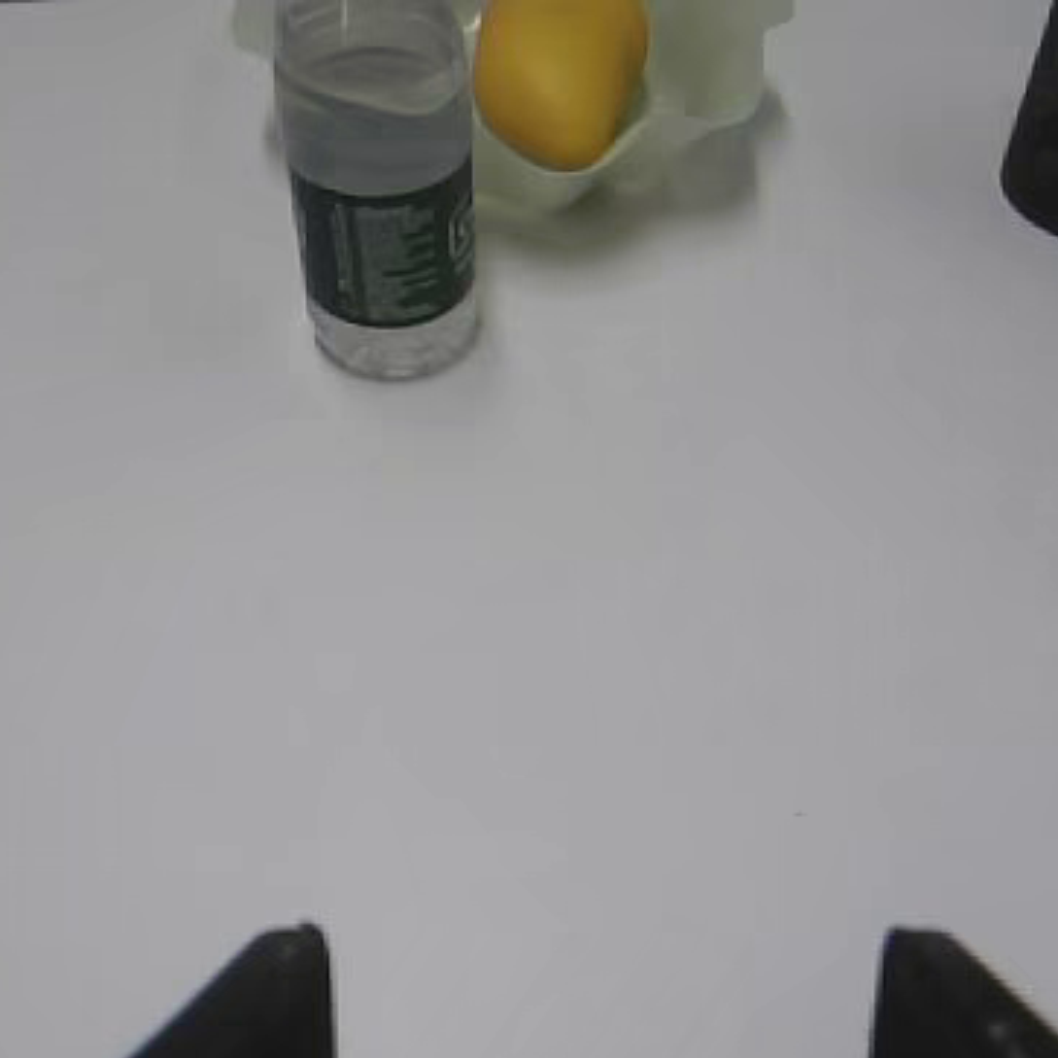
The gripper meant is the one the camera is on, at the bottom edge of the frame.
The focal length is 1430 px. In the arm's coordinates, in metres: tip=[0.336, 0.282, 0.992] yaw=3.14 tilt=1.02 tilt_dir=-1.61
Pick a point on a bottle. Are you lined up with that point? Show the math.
Bottle: at (377, 193)
Where the gripper would land if it went straight down: below the image
Gap right in the image ≈ -0.055 m
Gap up in the image ≈ 0.326 m
Image right, in the arm's axes = (cos(yaw), sin(yaw)) = (cos(3.14), sin(3.14)) = (-1.000, 0.002)
Image up, in the arm's axes = (-sin(yaw), cos(yaw)) = (-0.002, -1.000)
Move = gap right × image right + gap up × image up = -0.055 × (-1.000, 0.002) + 0.326 × (-0.002, -1.000) = (0.054, -0.326) m
Goal = tip + move = (0.336, 0.282) + (0.054, -0.326) = (0.390, -0.044) m
Distance to move = √(0.054² + (-0.326)²) = 0.330 m
Lined up (within 0.02 m)? 0.330 ≥ 0.02, so no
